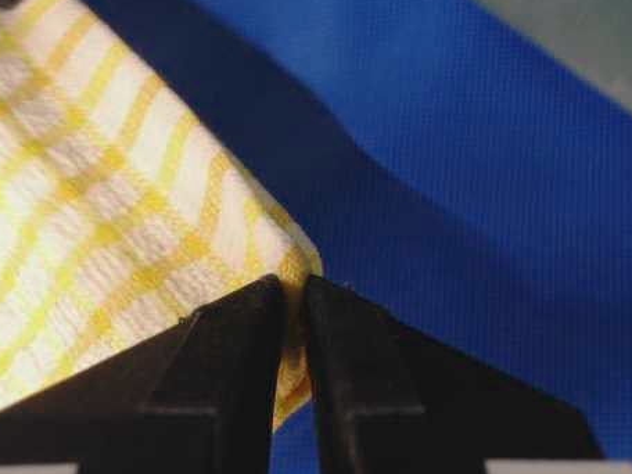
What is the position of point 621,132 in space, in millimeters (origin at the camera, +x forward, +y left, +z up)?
(202, -68, 23)

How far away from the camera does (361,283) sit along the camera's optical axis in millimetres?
200

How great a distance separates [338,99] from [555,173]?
54mm

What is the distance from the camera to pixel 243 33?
0.229 m

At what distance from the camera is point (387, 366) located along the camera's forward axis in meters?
0.101

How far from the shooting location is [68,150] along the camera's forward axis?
205mm

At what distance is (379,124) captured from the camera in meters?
0.213

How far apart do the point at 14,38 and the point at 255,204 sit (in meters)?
0.085

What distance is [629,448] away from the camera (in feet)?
0.588

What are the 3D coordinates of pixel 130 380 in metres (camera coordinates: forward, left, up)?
(0.095, 0.020, -0.015)

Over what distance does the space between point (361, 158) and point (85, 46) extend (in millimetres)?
70

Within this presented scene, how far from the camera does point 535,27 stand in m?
0.213

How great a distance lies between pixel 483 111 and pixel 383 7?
0.125 feet

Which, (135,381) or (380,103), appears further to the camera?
(380,103)

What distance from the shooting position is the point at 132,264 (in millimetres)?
192

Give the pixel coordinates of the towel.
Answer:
[33, 203]

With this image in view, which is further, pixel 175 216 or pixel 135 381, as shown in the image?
pixel 175 216
